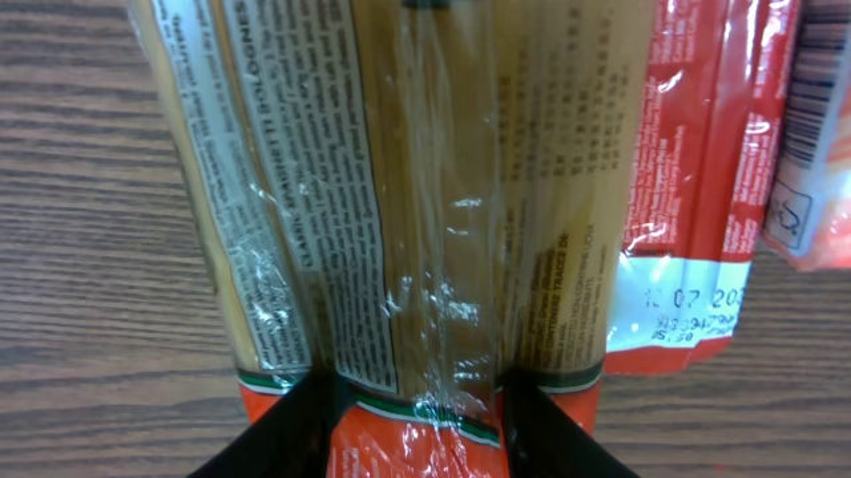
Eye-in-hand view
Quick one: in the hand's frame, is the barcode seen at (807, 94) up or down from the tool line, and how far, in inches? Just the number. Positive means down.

-2.5

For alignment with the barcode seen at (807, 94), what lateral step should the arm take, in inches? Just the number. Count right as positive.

2.6

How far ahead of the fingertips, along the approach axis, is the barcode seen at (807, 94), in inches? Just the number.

0.2

